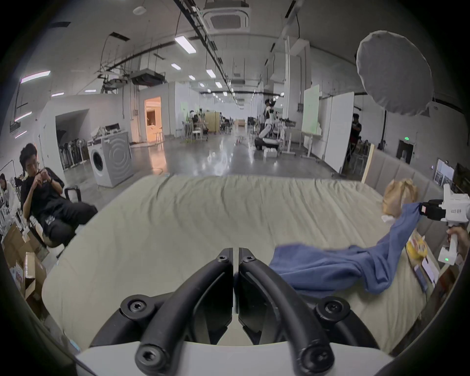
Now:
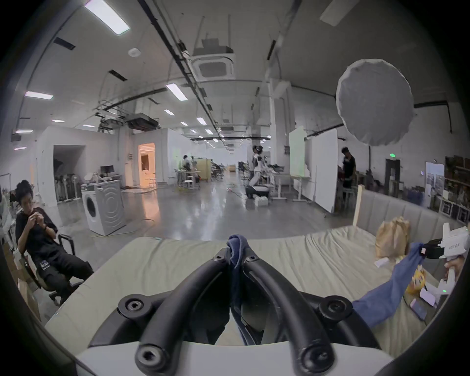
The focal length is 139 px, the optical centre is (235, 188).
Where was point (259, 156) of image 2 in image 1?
[271, 108]
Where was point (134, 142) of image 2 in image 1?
[139, 98]
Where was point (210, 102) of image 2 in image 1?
[221, 56]
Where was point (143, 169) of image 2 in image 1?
[149, 124]
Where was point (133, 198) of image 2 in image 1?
[139, 151]
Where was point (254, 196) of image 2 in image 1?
[263, 148]
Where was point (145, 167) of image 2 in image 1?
[151, 122]
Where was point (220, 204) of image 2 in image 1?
[228, 156]
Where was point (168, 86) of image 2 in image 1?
[176, 39]
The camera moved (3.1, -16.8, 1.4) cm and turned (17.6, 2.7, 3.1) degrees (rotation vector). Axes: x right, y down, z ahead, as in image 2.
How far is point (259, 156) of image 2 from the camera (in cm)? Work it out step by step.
Match in image 1: (271, 108)
Lens distortion: too large to triangulate
Estimated depth ≈ 391.7 cm
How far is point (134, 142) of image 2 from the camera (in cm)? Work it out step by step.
Match in image 1: (139, 98)
Lens distortion: too large to triangulate
Estimated depth ≈ 589.3 cm
